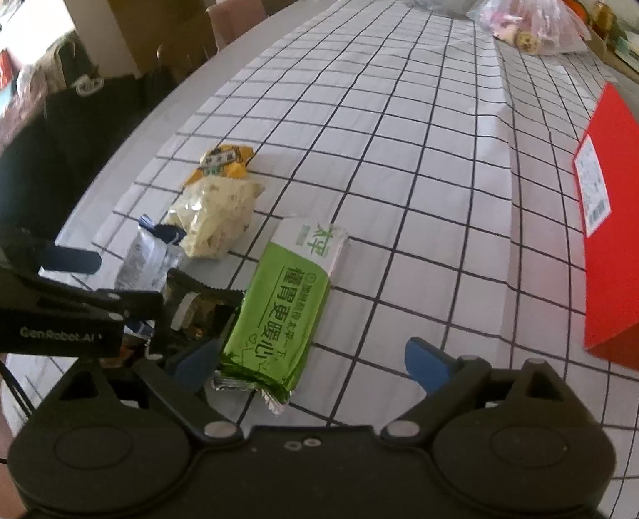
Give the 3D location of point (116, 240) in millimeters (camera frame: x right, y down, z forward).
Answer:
(-182, -18, 236)

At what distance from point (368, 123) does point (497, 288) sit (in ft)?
0.61

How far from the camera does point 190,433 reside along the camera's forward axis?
0.05 m

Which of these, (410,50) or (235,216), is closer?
(235,216)

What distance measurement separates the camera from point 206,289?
0.566 ft

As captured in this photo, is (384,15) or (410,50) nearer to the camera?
(410,50)

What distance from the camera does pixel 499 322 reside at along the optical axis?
167 millimetres

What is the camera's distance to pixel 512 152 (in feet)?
0.78

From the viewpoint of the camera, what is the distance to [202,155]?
0.906 feet

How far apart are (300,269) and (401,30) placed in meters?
0.48

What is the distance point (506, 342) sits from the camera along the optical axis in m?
0.16

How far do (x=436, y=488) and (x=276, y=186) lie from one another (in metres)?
0.23

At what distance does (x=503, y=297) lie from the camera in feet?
0.57

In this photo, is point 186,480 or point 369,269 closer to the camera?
point 186,480

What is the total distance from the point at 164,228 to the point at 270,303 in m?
0.10

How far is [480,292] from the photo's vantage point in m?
0.18

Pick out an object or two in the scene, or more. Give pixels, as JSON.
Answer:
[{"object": "red box", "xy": [611, 234]}]

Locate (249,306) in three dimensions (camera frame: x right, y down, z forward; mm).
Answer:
(-39, 26, 169)
